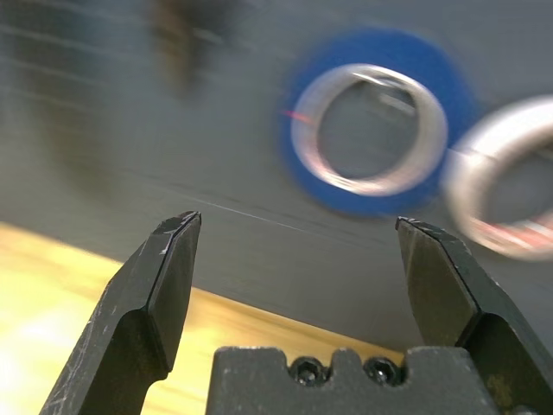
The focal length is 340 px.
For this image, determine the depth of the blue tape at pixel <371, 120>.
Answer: Approximately 21.4 centimeters.
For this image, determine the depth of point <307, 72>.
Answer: Approximately 20.2 centimeters.
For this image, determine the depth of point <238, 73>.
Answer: Approximately 22.5 centimeters.
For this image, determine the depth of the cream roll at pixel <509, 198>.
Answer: Approximately 22.0 centimeters.
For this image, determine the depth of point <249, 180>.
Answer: Approximately 27.1 centimeters.
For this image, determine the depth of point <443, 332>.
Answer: Approximately 9.0 centimeters.
